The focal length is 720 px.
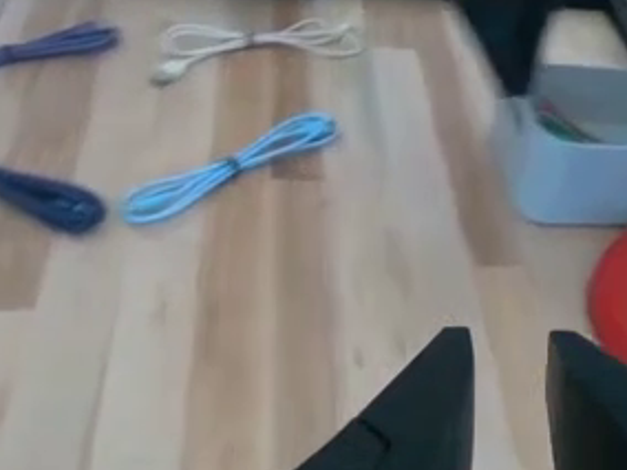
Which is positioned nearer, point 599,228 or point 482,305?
point 482,305

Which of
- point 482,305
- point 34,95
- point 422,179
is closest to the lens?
point 482,305

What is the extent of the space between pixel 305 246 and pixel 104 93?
216 mm

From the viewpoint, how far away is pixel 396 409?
7.8 centimetres

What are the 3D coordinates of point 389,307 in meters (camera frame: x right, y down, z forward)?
(0.049, 0.046, 0.454)

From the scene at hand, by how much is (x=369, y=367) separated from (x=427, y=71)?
0.326 metres

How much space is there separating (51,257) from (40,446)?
130 millimetres

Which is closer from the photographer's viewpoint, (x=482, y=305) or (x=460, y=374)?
(x=460, y=374)

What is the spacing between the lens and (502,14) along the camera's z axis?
1.412 ft

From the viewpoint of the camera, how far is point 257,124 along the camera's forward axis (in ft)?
1.889

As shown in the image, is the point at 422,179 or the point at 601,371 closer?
the point at 601,371

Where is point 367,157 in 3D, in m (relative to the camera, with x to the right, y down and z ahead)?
(0.043, -0.059, 0.556)

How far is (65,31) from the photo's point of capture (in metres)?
0.633

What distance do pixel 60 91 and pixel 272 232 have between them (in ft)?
0.705

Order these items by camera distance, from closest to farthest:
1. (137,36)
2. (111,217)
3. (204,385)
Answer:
(204,385)
(111,217)
(137,36)

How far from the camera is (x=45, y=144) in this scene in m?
0.545

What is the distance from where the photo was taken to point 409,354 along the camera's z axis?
431 mm

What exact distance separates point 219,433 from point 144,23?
0.411 metres

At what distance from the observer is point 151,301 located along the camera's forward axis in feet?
1.474

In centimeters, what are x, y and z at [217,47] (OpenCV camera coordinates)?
(-7.9, -16.1, 64.4)

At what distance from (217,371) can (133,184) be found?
16.6 centimetres

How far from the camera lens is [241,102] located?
1.954ft

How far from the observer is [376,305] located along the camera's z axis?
1.494 feet
